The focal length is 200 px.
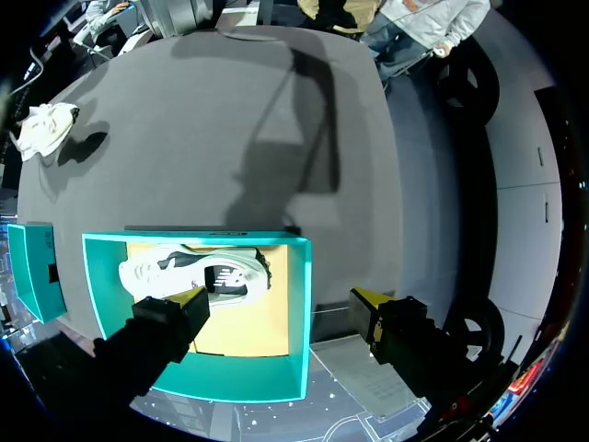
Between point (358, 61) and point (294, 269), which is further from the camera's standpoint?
point (358, 61)

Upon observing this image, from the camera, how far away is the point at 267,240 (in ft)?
0.76

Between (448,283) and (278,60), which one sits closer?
(278,60)

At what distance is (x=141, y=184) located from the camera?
329 millimetres

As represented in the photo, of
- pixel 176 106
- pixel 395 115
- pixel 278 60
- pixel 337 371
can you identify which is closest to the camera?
pixel 337 371

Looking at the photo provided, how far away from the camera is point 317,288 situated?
0.39 metres

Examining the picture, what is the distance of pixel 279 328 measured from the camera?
1.204ft

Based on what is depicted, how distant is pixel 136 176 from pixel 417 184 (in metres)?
1.72

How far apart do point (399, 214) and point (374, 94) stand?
1.090 feet

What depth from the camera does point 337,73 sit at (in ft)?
1.30

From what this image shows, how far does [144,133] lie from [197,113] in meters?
0.14

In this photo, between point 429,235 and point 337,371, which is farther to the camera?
point 429,235

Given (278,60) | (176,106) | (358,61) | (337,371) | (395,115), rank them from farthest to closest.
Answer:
(395,115), (358,61), (278,60), (176,106), (337,371)

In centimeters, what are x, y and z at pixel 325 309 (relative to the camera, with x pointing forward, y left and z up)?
(38.9, -8.2, -19.5)

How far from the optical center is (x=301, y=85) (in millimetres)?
382

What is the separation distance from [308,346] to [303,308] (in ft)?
0.21

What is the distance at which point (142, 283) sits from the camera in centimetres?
25.5

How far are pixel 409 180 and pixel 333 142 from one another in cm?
126.0

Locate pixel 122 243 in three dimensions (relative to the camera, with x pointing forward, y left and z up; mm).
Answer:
(304, 353, -50)

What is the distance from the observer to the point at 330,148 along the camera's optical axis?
392 millimetres

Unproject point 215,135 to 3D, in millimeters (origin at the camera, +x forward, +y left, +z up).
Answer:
(355, 148, 174)

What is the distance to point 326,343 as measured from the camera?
0.38 metres

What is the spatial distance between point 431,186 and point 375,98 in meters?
1.37
